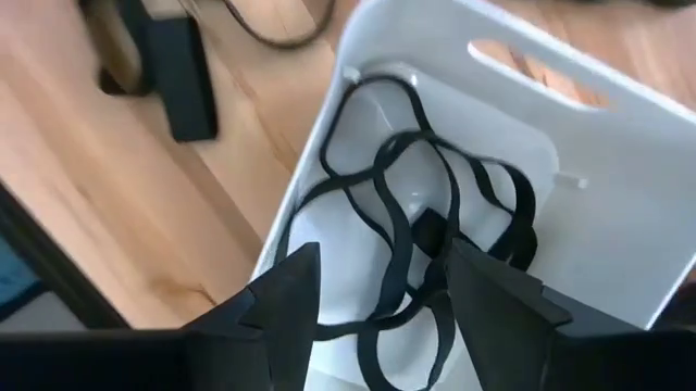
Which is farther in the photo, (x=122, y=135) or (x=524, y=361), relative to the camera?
(x=122, y=135)

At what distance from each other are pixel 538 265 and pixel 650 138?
0.265ft

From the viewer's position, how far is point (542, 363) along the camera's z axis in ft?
0.197

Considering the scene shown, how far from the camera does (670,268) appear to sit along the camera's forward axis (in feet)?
0.401

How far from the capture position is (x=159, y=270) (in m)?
0.197

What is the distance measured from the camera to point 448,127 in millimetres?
187

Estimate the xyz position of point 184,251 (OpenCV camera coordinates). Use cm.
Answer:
(-9.5, 3.1, 19.6)

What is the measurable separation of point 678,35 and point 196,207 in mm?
269

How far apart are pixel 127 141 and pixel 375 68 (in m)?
0.134

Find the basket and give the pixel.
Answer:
(609, 163)

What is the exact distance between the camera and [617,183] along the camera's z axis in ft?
0.508

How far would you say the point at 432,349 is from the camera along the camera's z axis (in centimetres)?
21.0

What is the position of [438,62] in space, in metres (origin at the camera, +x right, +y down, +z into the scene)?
(0.043, -0.067, 0.178)

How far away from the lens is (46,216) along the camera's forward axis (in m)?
0.189

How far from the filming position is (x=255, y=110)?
182 millimetres

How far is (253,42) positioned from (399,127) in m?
0.085

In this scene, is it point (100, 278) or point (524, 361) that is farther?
point (100, 278)
